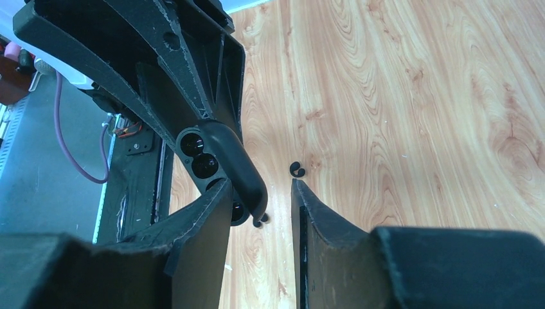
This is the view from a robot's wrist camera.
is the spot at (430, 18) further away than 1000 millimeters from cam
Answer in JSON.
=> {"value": false}
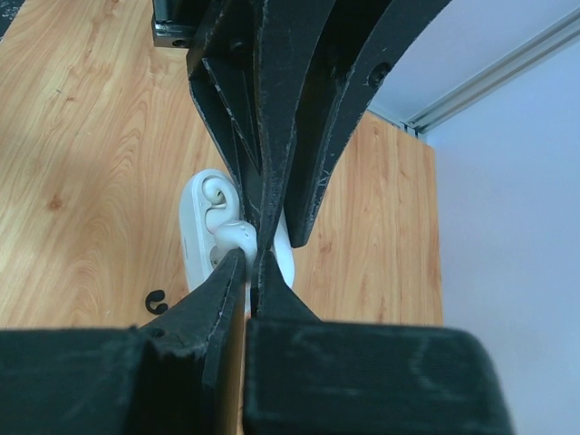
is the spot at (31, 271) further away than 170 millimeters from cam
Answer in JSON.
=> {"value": true}
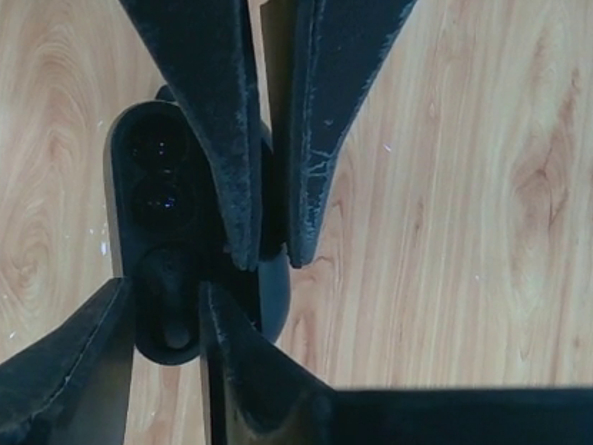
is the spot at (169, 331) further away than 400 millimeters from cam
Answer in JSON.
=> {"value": false}
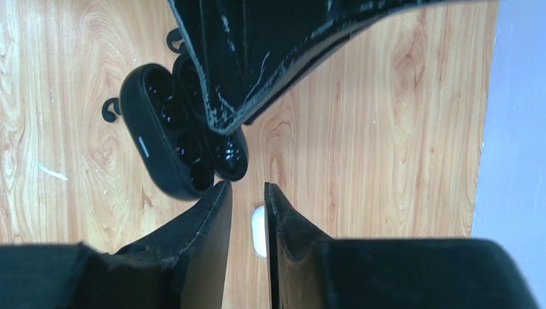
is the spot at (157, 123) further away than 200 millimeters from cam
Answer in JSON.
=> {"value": false}
